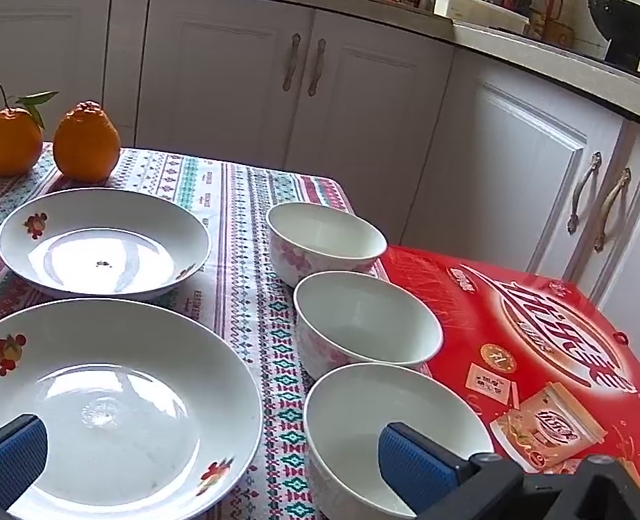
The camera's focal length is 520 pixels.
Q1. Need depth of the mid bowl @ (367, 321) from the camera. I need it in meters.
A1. 0.397 meters.

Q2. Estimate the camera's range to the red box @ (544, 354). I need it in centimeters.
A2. 49.7 centimeters.

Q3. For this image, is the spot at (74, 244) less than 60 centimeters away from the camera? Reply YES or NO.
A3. YES.

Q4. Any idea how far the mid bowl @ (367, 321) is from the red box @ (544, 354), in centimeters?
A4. 22.8 centimeters.

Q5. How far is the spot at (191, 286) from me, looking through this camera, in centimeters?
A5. 42.2 centimeters.

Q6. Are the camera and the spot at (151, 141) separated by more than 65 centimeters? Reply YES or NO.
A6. YES.

